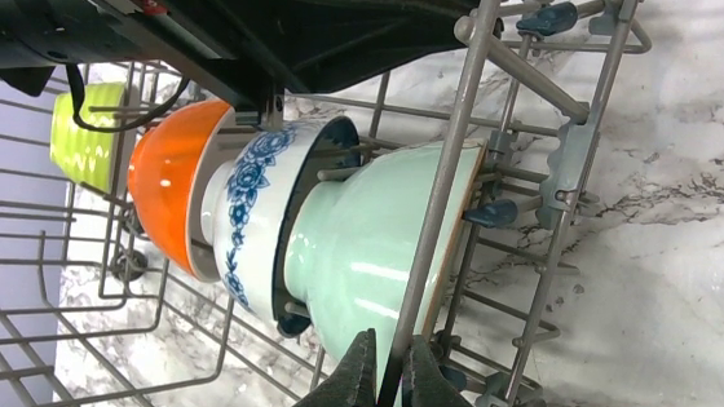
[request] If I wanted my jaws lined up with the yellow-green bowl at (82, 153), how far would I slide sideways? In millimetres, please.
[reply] 276 mm left.
